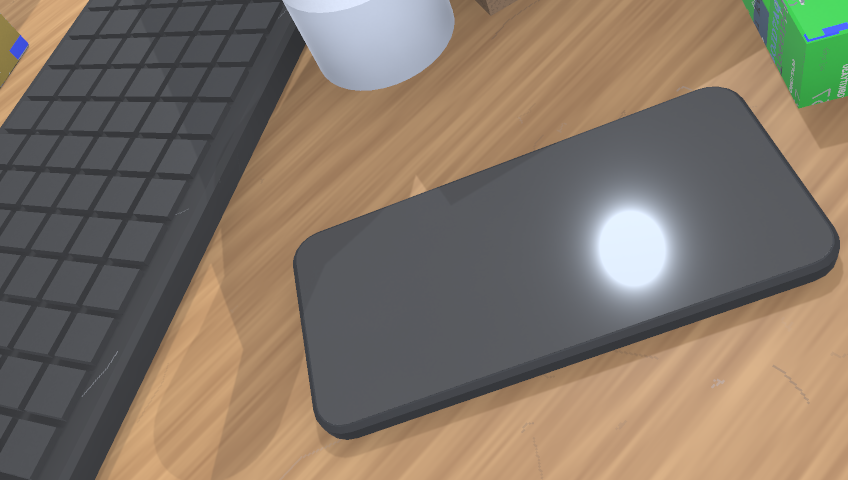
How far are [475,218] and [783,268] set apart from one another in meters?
0.090

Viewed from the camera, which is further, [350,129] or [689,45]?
[350,129]

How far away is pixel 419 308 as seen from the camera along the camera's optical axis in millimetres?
234

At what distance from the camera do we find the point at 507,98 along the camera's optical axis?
28.3cm

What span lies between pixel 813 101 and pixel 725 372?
95mm

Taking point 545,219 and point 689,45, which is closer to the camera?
point 545,219

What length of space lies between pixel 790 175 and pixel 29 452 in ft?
0.788

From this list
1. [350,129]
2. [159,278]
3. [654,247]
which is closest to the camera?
[654,247]

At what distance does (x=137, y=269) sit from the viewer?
26.6 cm

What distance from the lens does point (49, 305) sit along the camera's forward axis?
27.3 centimetres

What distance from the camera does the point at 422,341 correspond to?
0.228 metres

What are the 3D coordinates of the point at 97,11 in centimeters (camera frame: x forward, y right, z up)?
(37.0, -15.5, 10.9)

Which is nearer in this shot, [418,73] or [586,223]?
[586,223]

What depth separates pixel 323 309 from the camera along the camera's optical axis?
9.63 inches

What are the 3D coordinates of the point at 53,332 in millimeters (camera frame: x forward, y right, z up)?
(261, -125, -31)

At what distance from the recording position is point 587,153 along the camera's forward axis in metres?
0.248

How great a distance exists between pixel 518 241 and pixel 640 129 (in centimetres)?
5.4

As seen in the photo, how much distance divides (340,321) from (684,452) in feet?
0.346

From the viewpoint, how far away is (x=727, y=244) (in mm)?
216

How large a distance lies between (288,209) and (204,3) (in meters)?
0.124

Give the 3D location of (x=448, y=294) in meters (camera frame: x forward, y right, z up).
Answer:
(0.234, 0.007, -0.016)

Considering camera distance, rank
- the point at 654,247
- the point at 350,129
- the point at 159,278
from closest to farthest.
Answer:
the point at 654,247
the point at 159,278
the point at 350,129

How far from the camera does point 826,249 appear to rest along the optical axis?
0.679 ft
